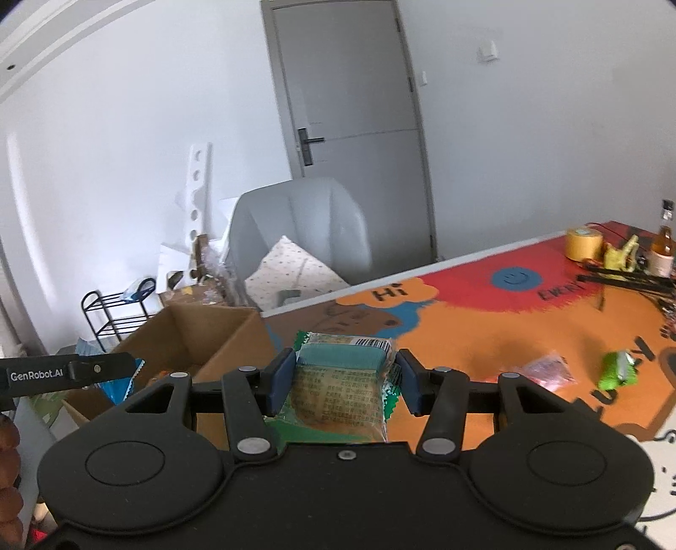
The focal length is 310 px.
### Order the spot at 139,227 and the pink packet by distance to the camera: which is closest?
the pink packet

### What's the camera depth reading for the colourful table mat at 486,334, in cm?
37.0 cm

### What distance separates the box at 237,334 from the camera, in cm?
28.2 cm

